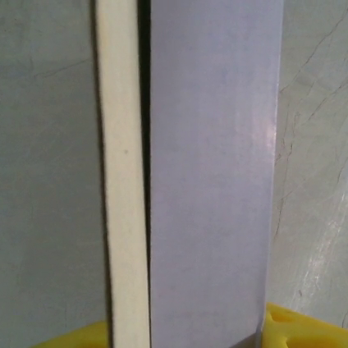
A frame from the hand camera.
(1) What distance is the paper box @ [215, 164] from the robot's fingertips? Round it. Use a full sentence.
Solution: The gap from the gripper tips to the paper box @ [215, 164] is around 5 centimeters.
